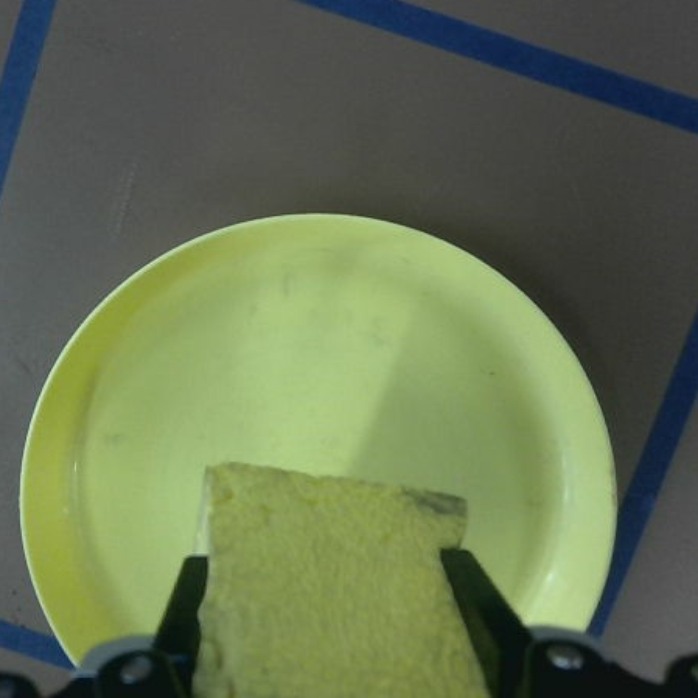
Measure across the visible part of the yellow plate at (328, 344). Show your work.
Actual size ≈ 17.6 cm
Edges: (26, 448), (598, 411)
Size in the image = √((598 - 26)² + (448 - 411)²) = 573 px
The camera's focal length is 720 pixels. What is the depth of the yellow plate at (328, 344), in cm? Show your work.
Depth = focal length × actual size / size in the image = 720 × 17.6 / 573 = 22.1 cm
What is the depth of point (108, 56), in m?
0.23
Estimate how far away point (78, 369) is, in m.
0.23
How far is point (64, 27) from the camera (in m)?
0.23
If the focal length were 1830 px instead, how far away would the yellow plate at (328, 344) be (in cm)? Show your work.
Depth = focal length × actual size / size in the image = 1830 × 17.6 / 573 = 56.2 cm
